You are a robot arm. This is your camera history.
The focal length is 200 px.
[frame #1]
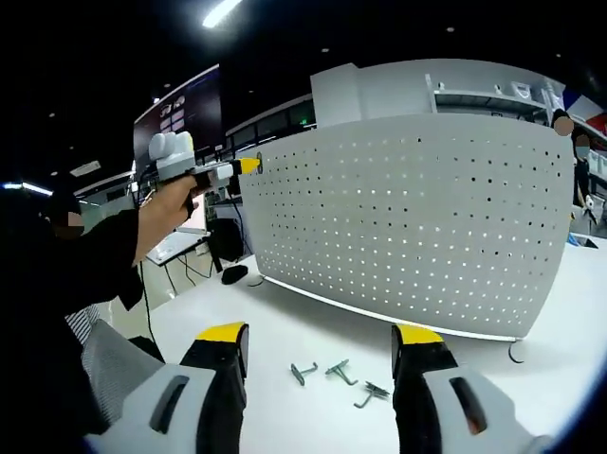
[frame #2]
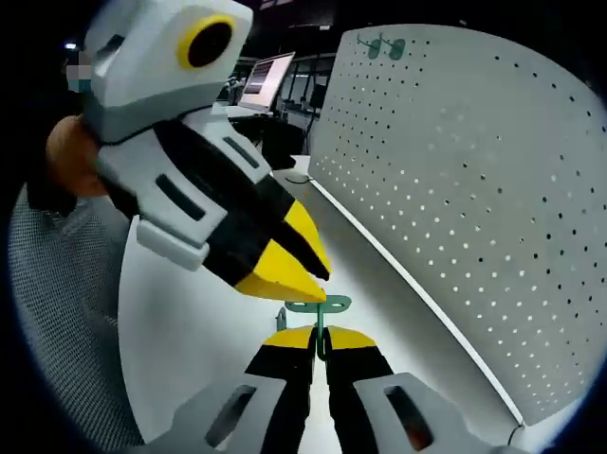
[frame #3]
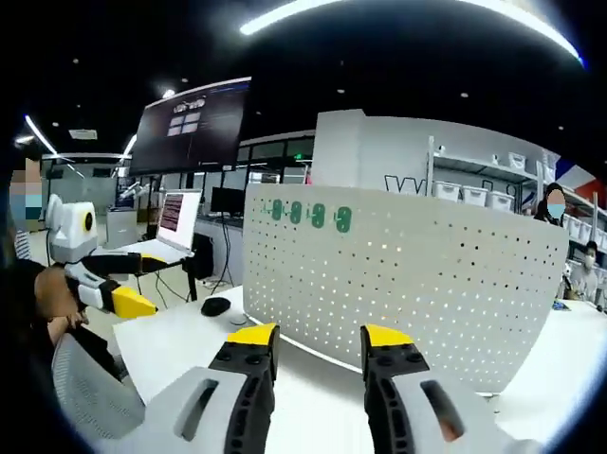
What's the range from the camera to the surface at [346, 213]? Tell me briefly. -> 34 cm or so.
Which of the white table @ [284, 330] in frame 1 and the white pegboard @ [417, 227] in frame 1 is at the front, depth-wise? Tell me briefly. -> That would be the white pegboard.
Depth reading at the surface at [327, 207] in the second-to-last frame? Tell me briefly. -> Looks like 38 cm.
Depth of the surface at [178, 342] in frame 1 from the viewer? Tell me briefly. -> Around 33 cm.
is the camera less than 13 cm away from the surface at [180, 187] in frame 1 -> No
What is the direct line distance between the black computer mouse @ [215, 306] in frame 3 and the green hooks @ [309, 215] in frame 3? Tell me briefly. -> roughly 41 cm
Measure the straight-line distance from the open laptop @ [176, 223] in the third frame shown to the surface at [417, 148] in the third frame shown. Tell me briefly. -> I get 290 cm.
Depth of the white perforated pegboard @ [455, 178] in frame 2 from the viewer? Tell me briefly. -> I'd say 19 cm.
